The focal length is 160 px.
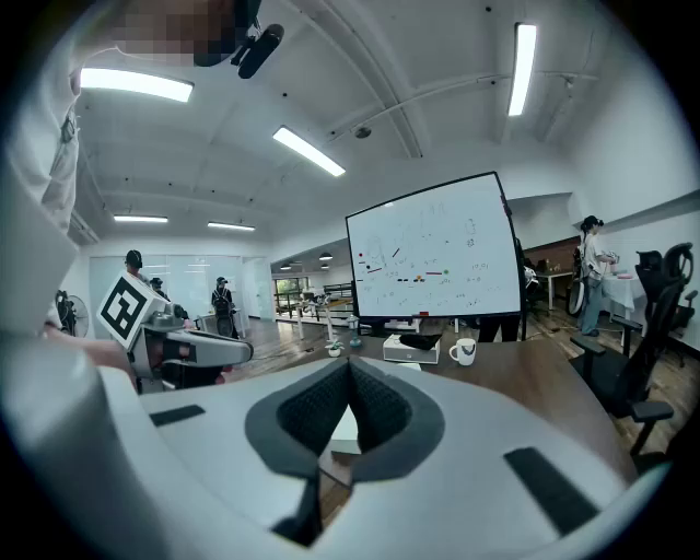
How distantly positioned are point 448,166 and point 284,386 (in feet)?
12.25

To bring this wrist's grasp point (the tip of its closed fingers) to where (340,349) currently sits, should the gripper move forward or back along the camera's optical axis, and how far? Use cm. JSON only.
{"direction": "forward", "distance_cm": 74.9}

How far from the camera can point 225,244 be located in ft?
14.81

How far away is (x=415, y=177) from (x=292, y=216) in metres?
3.68

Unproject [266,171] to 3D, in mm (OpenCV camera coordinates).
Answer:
(-1804, -2317, 3018)

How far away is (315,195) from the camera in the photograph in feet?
13.94

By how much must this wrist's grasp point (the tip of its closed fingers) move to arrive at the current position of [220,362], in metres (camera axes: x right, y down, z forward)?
(-0.137, 0.043, 0.039)

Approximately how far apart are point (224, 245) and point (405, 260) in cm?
554.8

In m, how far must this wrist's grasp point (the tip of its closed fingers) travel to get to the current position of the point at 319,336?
3.85

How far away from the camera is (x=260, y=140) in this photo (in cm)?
217.6

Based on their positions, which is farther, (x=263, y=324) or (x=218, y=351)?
(x=263, y=324)

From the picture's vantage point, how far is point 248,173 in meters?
2.93

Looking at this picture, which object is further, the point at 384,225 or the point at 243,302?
the point at 243,302

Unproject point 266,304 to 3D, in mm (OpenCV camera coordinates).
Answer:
(-2980, 987, 5544)

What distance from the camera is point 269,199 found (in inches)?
163.09

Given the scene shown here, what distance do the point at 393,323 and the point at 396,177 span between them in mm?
3038

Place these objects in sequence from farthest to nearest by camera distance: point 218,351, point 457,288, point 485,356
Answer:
point 457,288
point 485,356
point 218,351

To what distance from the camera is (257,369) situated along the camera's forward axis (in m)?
2.23

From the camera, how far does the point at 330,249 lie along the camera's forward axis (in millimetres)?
4988

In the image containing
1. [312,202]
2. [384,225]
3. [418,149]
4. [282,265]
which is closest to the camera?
[384,225]

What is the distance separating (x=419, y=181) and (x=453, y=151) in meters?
0.90

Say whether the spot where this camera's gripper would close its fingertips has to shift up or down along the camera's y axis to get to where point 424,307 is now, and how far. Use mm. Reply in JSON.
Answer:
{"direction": "down", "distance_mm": 161}

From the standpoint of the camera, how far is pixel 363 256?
1351 mm

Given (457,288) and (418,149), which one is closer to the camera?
(457,288)

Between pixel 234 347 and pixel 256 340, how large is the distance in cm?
433.4

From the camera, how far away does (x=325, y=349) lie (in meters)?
0.95

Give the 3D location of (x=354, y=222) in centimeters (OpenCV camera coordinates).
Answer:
(5.0, -47.1, 137.8)
